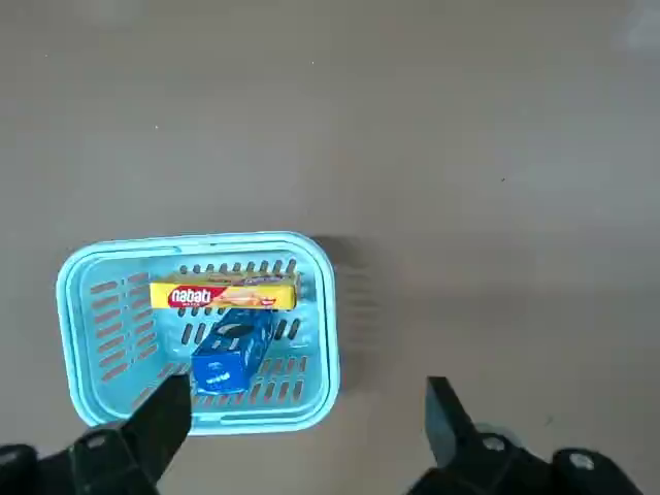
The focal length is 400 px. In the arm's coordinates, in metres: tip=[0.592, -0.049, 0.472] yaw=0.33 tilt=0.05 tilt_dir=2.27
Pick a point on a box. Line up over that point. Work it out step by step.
Box: at (230, 355)
Going straight down, the gripper lands at: (333, 276)
Gap right in the image: about -0.119 m
Gap up in the image: about -0.091 m
Image right, in the arm's axes = (cos(yaw), sin(yaw)) = (cos(0.33), sin(0.33)) = (0.946, 0.324)
Image up, in the arm's axes = (-sin(yaw), cos(yaw)) = (-0.324, 0.946)
Move = gap right * image right + gap up * image up = -0.119 * (0.946, 0.324) + (-0.091) * (-0.324, 0.946) = (-0.083, -0.125) m
Target = tip + move = (0.592, -0.049) + (-0.083, -0.125) = (0.509, -0.174) m
Length of the move = sqrt((-0.083)^2 + (-0.125)^2) = 0.150 m
Already lined up (within 0.02 m)? 0.150 >= 0.02, so no
